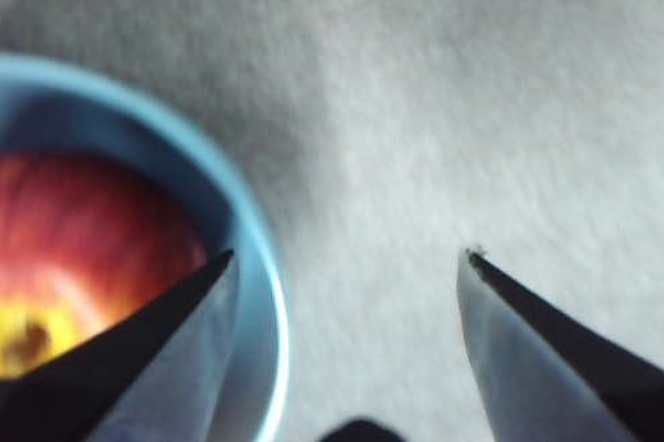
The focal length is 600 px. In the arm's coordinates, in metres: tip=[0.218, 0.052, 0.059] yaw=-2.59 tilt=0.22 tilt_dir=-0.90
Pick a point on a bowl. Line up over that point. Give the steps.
Bowl: at (255, 272)
Where the gripper would land: (357, 206)
Gap right in the image ~ -0.026 m
Gap up in the image ~ -0.010 m
Image right, in the arm's axes = (cos(yaw), sin(yaw)) = (cos(-2.59), sin(-2.59)) = (-0.852, -0.524)
Image up, in the arm's axes = (-sin(yaw), cos(yaw)) = (0.524, -0.852)
Move = gap right * image right + gap up * image up = -0.026 * (-0.852, -0.524) + (-0.010) * (0.524, -0.852) = (0.017, 0.022) m
New position = tip + move = (0.218, 0.052) + (0.017, 0.022) = (0.235, 0.074) m
Distance to move = sqrt(0.017**2 + 0.022**2) = 0.028 m
Lined up before moving (within 0.02 m)? 0.028 >= 0.02, so no
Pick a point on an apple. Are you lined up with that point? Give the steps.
Apple: at (38, 257)
Where the gripper would land: (357, 206)
Gap right in the image ~ -0.064 m
Gap up in the image ~ 0.004 m
Image right, in the arm's axes = (cos(yaw), sin(yaw)) = (cos(-2.59), sin(-2.59)) = (-0.852, -0.524)
Image up, in the arm's axes = (-sin(yaw), cos(yaw)) = (0.524, -0.852)
Move = gap right * image right + gap up * image up = -0.064 * (-0.852, -0.524) + 0.004 * (0.524, -0.852) = (0.057, 0.030) m
New position = tip + move = (0.218, 0.052) + (0.057, 0.030) = (0.275, 0.082) m
Distance to move = sqrt(0.057**2 + 0.030**2) = 0.064 m
Lined up (within 0.02 m)? 0.064 >= 0.02, so no
